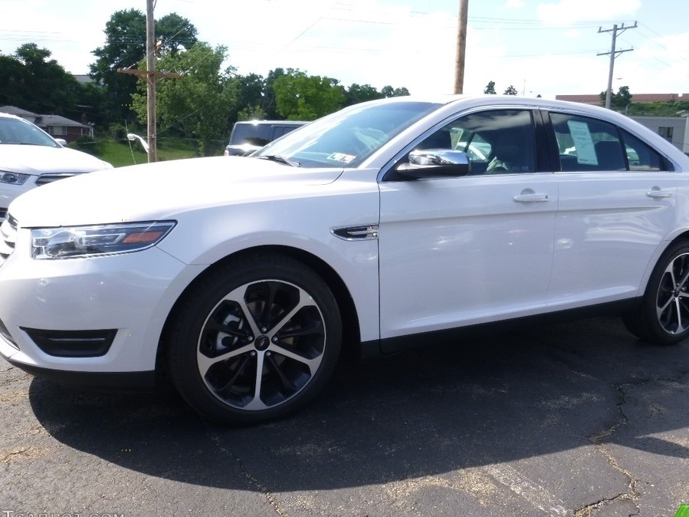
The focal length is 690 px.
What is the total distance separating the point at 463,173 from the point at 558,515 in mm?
1632

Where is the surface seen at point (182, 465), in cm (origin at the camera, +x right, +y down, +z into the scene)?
(-66, 84, 286)

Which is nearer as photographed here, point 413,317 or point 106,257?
point 106,257

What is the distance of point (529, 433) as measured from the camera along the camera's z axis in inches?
129

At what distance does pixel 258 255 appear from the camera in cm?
310

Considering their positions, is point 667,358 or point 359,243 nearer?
point 359,243

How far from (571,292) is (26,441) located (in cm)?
298

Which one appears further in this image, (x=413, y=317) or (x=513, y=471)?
(x=413, y=317)

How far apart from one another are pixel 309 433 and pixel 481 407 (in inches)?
37.3

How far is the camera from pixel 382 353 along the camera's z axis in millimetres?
3500

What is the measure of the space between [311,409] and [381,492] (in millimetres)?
836

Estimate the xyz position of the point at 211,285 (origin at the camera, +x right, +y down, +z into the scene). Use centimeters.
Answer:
(-57, 12, 297)

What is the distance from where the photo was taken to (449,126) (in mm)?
3781

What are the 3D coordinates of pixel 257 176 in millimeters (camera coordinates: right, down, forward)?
(-421, -394, 3338)

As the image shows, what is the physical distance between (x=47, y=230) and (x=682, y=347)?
415 centimetres

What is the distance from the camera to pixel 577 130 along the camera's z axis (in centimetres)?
428

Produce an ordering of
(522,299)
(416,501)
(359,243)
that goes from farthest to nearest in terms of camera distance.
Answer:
(522,299)
(359,243)
(416,501)

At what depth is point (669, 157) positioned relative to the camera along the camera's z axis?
467 cm

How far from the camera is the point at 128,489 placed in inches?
105

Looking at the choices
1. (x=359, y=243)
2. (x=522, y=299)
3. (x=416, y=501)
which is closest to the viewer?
(x=416, y=501)

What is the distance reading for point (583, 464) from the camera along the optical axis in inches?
118

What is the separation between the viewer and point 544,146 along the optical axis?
13.3 feet

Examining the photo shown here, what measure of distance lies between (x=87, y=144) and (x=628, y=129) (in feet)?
240
